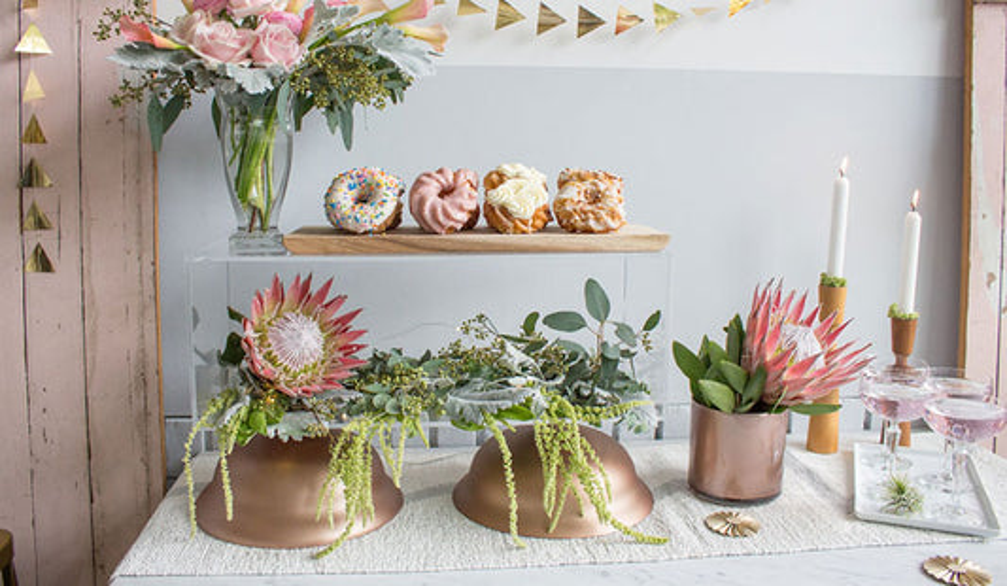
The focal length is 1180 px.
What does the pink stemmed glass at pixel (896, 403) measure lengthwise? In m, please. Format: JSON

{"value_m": 0.13}

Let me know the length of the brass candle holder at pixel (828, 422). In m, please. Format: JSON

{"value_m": 0.22}

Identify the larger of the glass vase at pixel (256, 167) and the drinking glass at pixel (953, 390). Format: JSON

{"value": "glass vase"}

